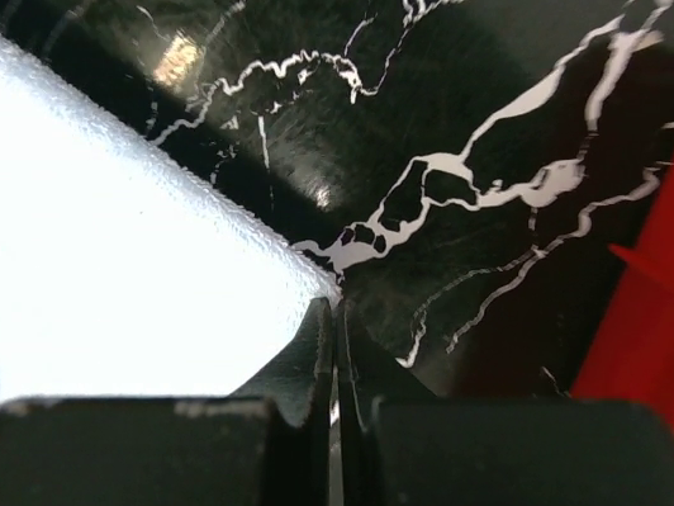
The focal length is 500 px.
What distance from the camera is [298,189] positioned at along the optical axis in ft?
0.567

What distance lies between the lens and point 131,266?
14.7 centimetres

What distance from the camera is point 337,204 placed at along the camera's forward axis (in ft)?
0.568

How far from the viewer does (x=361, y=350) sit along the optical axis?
0.333ft

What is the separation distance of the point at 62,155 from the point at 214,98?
53 millimetres

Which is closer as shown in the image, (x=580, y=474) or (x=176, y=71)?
(x=580, y=474)

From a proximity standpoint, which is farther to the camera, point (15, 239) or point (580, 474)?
point (15, 239)

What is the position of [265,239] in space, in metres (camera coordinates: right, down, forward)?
(-0.020, -0.004, 0.142)

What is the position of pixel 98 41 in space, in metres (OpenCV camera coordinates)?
(-0.081, -0.071, 0.166)

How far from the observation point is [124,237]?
0.470 feet

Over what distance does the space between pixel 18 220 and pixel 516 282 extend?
0.161 meters

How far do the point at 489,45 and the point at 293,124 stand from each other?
0.068m

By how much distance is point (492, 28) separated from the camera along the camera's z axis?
5.96 inches

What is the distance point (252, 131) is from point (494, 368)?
123 mm

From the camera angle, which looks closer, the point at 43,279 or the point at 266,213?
the point at 43,279

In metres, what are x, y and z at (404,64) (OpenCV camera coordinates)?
(0.022, -0.060, 0.157)

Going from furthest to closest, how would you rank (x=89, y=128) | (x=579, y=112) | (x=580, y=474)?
(x=579, y=112) > (x=89, y=128) > (x=580, y=474)

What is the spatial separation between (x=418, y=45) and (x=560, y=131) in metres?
0.053

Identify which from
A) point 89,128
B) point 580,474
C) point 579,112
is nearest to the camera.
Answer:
point 580,474

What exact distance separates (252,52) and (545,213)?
0.111 m

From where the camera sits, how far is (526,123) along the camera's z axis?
158mm

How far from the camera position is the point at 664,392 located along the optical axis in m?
0.110

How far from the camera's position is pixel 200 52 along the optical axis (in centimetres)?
16.3
